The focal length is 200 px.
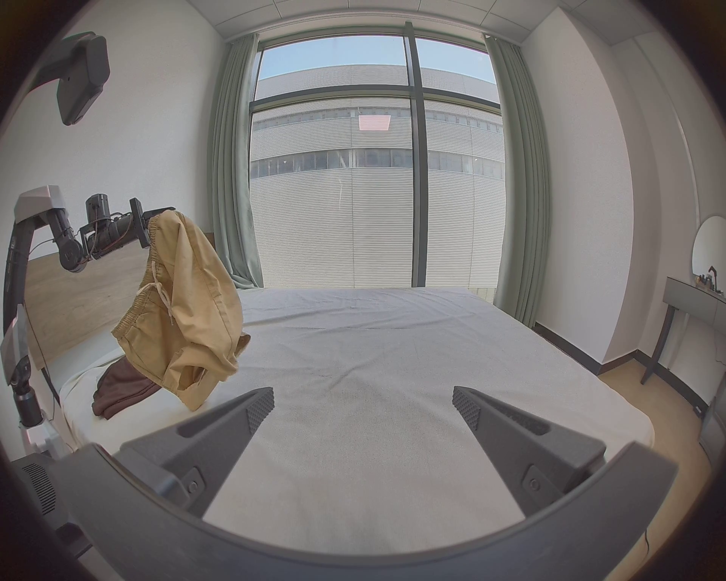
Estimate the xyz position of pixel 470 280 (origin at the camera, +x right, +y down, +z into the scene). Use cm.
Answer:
(89.3, -9.1, 149.9)

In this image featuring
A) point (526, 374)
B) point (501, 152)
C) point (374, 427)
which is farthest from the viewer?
point (501, 152)

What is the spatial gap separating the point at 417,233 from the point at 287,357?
1261 millimetres

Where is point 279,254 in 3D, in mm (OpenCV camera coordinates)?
(-700, -304, 1554)

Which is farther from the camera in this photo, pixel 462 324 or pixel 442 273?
pixel 442 273

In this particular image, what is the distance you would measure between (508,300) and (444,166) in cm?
119.3

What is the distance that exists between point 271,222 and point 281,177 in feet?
1.272

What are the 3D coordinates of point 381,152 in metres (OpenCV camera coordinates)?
(0.152, -1.110, 1.373)

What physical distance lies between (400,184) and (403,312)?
1069mm

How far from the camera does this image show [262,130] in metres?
1.281

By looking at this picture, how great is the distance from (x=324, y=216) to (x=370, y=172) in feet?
1.686

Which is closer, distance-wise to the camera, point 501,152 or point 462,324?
point 462,324

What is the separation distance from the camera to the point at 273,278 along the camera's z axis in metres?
1.598

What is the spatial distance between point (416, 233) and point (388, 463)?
1.447 m

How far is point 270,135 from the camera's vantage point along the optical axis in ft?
4.255

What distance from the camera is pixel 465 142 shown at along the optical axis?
1.246 metres

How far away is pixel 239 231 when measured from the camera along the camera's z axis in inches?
52.53

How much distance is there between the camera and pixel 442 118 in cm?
121.0

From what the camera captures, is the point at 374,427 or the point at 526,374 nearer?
the point at 374,427

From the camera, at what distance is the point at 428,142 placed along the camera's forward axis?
126.0cm

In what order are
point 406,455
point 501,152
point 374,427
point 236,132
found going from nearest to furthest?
point 406,455, point 374,427, point 236,132, point 501,152

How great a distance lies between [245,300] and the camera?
3.920 ft

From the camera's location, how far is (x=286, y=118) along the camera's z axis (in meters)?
1.266
